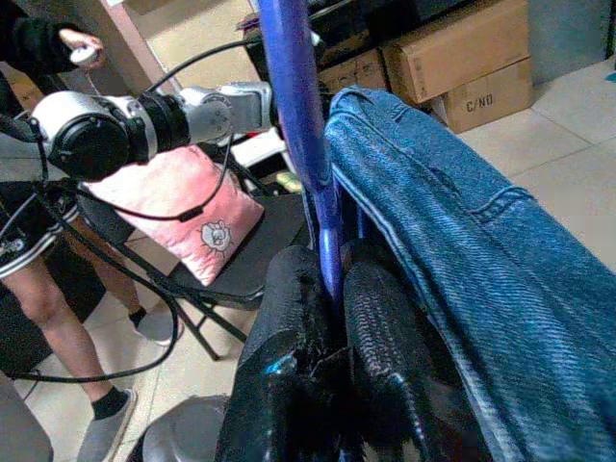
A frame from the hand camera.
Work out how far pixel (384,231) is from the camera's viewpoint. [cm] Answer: 9.0 centimeters.
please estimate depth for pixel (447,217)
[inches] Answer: 3.6 inches.
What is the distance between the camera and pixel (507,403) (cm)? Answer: 6.7 centimeters.
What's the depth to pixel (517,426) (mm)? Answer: 66 millimeters.
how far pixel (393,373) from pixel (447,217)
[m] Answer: 0.047 meters.
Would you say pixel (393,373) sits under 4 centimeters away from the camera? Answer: Nope.
